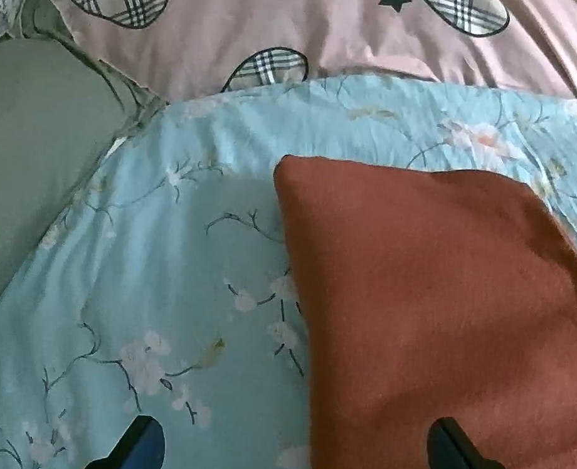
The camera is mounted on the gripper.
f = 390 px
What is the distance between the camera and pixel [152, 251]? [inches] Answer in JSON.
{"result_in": 14.2}
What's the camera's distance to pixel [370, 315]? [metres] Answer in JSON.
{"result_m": 0.218}
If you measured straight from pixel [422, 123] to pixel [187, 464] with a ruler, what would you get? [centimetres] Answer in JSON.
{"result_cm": 46.9}
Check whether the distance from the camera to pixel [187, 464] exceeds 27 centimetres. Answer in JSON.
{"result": false}
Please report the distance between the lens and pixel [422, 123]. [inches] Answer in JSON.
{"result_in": 18.9}
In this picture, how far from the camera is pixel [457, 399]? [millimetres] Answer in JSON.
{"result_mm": 176}
